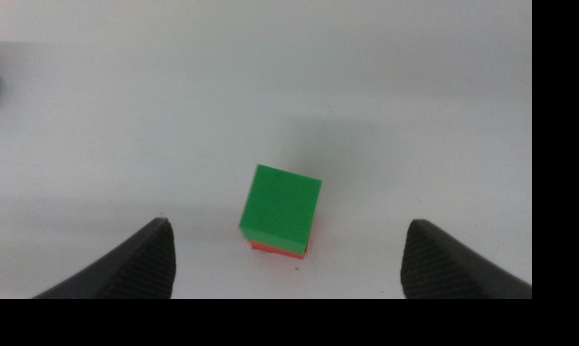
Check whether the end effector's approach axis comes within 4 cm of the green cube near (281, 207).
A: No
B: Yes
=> A
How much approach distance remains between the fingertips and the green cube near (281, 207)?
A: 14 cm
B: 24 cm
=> A
